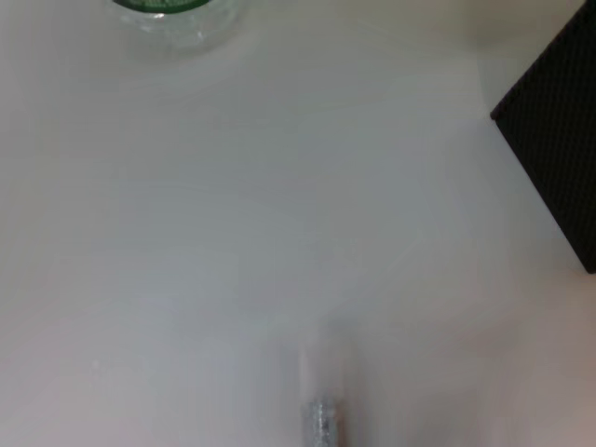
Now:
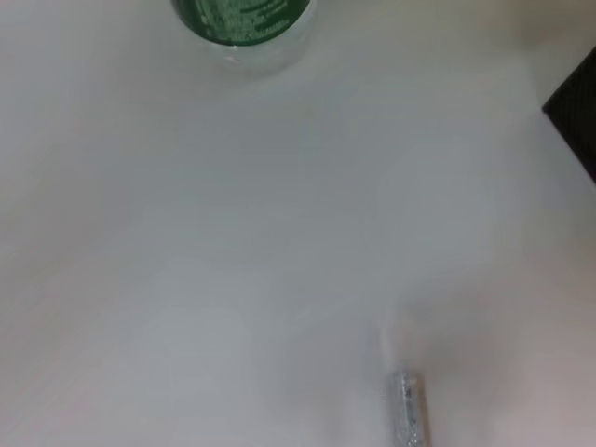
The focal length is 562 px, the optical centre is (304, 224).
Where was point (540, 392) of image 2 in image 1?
[473, 428]
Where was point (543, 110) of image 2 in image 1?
[491, 116]
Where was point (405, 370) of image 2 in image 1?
[324, 399]
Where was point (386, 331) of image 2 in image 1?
[306, 352]
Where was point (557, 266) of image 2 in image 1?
[497, 287]
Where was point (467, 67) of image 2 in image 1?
[413, 63]
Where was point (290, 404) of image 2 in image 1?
[186, 435]
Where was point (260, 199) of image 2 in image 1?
[170, 192]
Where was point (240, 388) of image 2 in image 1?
[128, 414]
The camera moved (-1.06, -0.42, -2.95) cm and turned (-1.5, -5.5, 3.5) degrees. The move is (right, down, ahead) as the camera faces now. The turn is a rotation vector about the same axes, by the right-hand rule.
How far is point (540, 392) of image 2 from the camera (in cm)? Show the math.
Same point in image 1: (473, 428)
Lens distortion: small
With the camera's turn undone = (473, 428) rotated by (1.5, 5.5, -3.5) degrees = (544, 406)
Parallax in y = 406 - 392 = 14 px
Pixels from centre = 406 - 224 = 182 px
Depth = (focal length * move down - pixels from centre * move ahead) / parallax = (562 * (-0.42) - 182 * (-2.95)) / 14 = (-236.04 - (-536.9)) / 14 = 300.86 / 14 = 21.5 cm
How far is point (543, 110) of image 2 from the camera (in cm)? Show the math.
Same point in image 1: (491, 116)
Lens distortion: small
With the camera's turn undone = (491, 116) rotated by (1.5, 5.5, -3.5) degrees = (547, 83)
Parallax in y = 83 - 110 = -27 px
Pixels from centre = 83 - 224 = -141 px
Depth = (focal length * move down - pixels from centre * move ahead) / parallax = (562 * (-0.42) - (-141) * (-2.95)) / (-27) = (-236.04 - 415.95) / (-27) = -651.99 / (-27) = 24.1 cm
